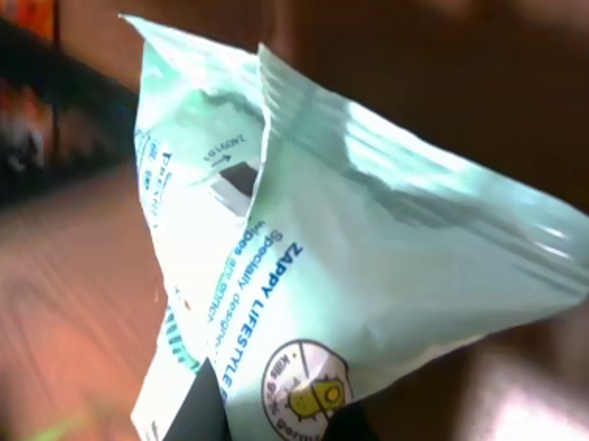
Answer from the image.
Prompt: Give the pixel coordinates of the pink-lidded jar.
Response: No pink-lidded jar in this image

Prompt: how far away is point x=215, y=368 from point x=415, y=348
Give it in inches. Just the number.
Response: 1.2

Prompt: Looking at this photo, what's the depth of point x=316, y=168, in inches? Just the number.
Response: 3.4

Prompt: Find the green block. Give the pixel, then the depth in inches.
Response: Not found

